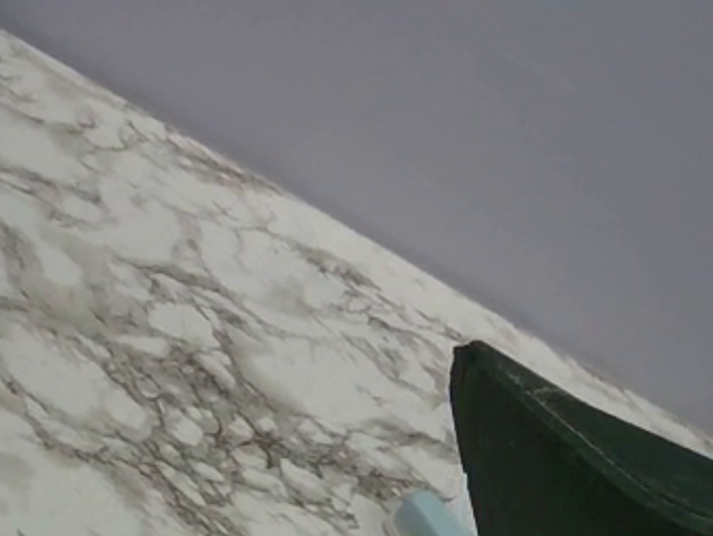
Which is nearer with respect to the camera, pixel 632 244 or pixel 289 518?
pixel 289 518

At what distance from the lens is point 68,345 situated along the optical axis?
53.5 cm

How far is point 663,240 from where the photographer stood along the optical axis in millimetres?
856

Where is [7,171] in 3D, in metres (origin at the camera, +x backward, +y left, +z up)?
(-0.616, 0.273, 0.076)

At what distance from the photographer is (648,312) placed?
0.910m

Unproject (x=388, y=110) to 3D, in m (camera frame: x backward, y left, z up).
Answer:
(-0.791, -0.028, 0.150)

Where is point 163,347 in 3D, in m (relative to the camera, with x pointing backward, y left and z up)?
(-0.584, 0.140, -0.058)

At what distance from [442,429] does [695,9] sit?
41.0 centimetres

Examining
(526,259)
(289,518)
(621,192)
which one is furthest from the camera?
(526,259)

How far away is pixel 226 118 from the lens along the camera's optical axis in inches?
31.69

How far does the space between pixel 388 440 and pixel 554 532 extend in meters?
0.562

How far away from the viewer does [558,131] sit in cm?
79.3

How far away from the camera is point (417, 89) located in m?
0.776

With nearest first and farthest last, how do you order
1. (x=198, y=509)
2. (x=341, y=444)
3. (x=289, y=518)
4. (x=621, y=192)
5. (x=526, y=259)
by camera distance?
(x=198, y=509)
(x=289, y=518)
(x=341, y=444)
(x=621, y=192)
(x=526, y=259)

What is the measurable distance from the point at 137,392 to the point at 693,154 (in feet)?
1.823

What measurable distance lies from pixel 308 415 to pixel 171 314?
0.128m

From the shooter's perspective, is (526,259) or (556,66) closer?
(556,66)

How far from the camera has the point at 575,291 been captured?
90.0cm

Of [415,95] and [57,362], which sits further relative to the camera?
[415,95]

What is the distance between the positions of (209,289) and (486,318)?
343mm

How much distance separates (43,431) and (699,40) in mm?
617

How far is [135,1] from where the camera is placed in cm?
73.8

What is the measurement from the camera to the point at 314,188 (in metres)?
0.845
